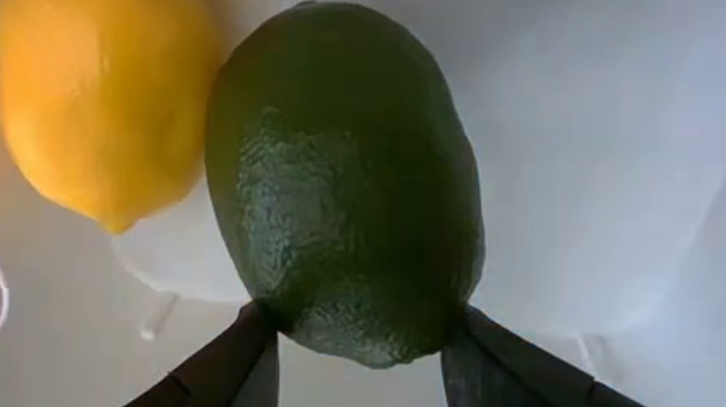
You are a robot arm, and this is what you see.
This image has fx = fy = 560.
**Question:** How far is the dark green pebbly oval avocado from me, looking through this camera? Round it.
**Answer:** It's about 0.08 meters away.

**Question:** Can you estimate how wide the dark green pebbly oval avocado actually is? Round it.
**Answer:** Probably around 0.04 meters.

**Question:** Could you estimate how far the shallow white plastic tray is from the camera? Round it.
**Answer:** 0.13 meters from the camera.

